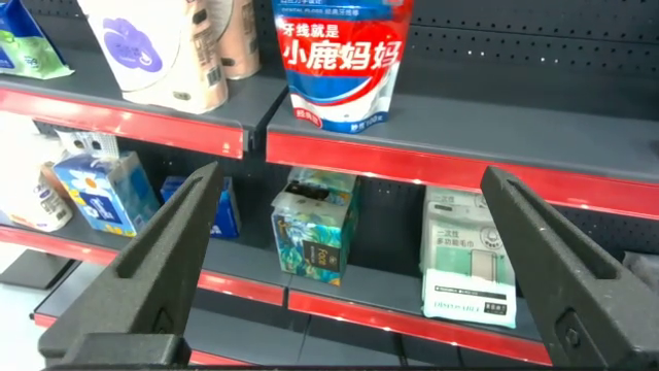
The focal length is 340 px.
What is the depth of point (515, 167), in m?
0.396
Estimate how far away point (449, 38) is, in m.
0.596
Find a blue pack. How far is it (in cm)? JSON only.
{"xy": [224, 228], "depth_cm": 75.7}
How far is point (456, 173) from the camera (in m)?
0.409
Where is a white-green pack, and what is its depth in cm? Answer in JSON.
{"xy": [467, 294], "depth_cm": 64.9}
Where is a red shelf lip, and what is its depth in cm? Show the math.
Pixel: (575, 190)
Opposite edges: (461, 189), (465, 158)
Apparent size = sqrt((465 - 461)^2 + (189 - 158)^2) = 31 px
Physical size: about 3.9 cm
Depth = focal length * physical size / apparent size = 340 * 3.9 / 31 = 42.8 cm
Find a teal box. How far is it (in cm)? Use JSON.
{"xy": [106, 181], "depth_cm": 65.7}
